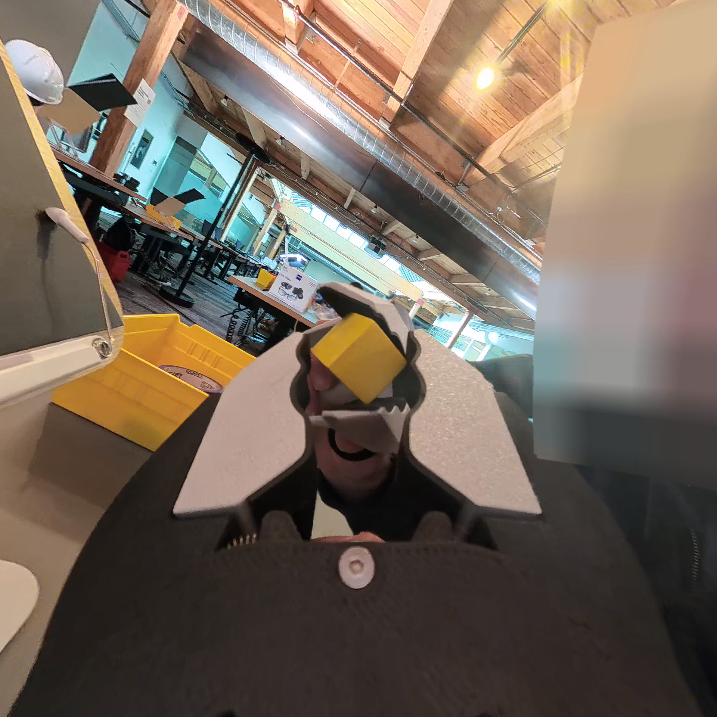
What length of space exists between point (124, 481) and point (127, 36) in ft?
25.872

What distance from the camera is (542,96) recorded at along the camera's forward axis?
106.03 inches

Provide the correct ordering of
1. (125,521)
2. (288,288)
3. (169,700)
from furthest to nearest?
(288,288), (125,521), (169,700)

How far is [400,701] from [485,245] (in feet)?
16.391

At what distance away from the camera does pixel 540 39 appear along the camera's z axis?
229.8cm

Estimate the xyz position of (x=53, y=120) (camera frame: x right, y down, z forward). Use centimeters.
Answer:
(-178.4, -139.3, 175.8)

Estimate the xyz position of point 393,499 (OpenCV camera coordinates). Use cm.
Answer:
(3.2, 12.7, 27.0)

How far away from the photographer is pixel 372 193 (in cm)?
406.1

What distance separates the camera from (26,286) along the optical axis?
0.481 feet

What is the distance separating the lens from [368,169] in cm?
396.5

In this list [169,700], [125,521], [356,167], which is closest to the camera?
[169,700]

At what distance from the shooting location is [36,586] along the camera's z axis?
197mm

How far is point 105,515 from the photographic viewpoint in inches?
2.37

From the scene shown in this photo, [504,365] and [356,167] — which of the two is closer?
[504,365]

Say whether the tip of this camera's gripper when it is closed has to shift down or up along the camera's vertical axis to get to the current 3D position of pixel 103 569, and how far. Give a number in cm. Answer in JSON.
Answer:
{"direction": "down", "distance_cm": 4.7}

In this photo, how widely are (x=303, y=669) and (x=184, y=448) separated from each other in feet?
0.173

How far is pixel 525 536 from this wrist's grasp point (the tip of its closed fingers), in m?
0.101

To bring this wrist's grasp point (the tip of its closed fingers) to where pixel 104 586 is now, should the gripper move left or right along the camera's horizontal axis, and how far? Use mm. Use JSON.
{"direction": "left", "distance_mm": 43}

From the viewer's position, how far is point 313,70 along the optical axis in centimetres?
332.0

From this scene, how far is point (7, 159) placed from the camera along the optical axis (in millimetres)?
158

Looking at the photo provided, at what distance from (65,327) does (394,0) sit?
4012 millimetres

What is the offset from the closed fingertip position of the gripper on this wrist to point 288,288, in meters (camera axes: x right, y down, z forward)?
(-0.445, -0.430, 1.760)

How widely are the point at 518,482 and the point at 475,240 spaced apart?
4890mm

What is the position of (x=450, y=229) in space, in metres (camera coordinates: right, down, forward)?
(1.309, -1.827, 4.260)

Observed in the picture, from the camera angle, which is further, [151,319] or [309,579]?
[151,319]

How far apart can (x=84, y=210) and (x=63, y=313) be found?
3289mm
